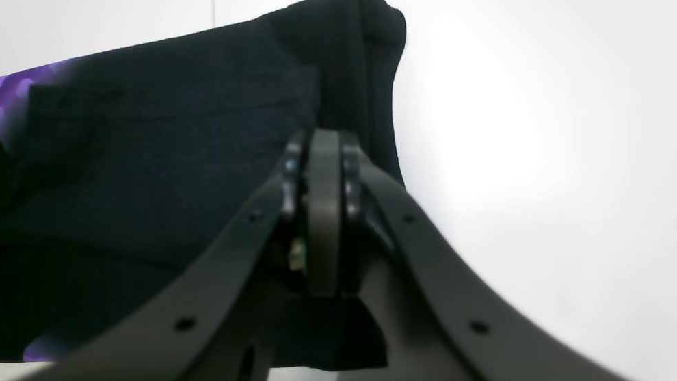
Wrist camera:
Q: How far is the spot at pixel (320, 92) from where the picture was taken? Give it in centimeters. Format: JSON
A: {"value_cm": 18.3}
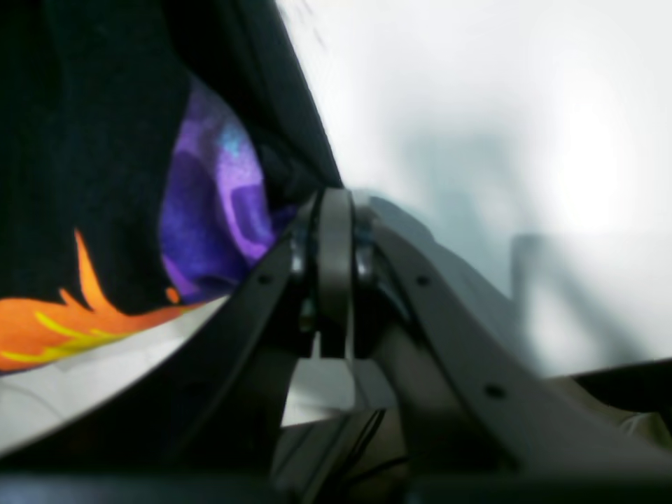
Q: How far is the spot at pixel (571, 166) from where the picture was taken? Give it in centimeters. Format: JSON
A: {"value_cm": 9.6}
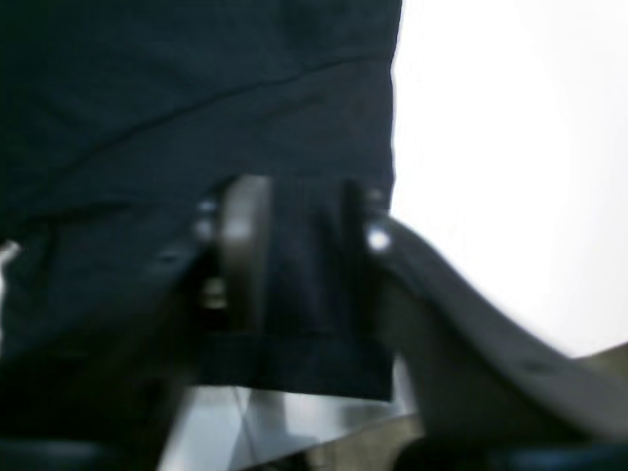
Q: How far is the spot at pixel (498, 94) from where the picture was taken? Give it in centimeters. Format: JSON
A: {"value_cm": 18.7}
